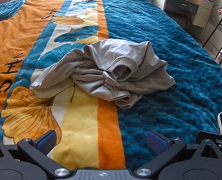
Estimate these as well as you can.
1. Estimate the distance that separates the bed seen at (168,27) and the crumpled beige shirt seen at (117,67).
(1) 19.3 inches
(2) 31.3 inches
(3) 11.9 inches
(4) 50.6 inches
1
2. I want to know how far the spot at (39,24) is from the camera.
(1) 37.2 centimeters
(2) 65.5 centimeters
2
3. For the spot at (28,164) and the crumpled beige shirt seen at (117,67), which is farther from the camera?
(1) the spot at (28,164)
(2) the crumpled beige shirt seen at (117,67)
2
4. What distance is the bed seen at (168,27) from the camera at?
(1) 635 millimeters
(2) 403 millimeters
1
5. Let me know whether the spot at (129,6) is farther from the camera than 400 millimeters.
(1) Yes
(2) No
1
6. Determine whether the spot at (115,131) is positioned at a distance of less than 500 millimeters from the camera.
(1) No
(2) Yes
2
